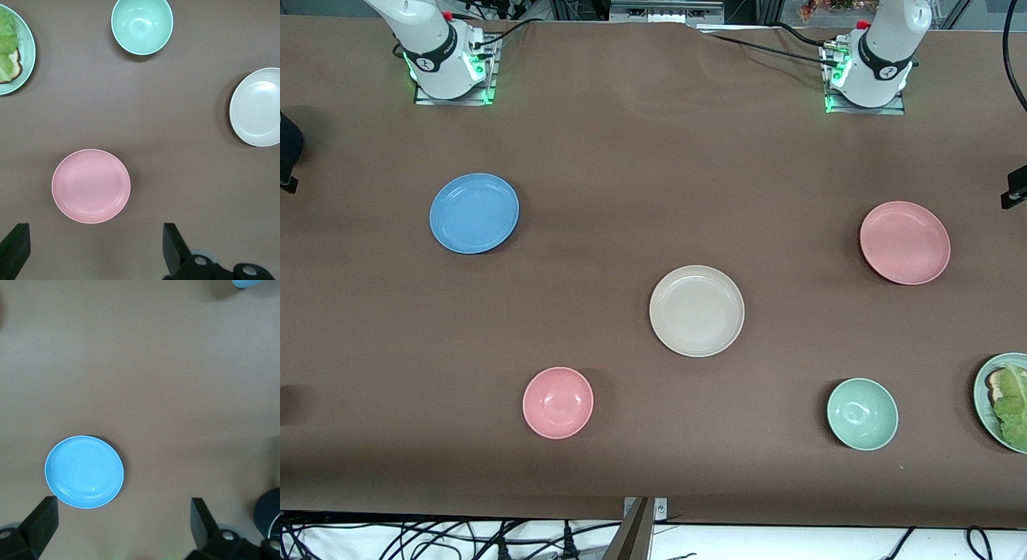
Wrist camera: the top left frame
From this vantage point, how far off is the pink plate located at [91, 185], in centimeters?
59.0 centimeters.

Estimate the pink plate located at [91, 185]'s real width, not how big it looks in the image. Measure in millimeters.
197 millimeters.

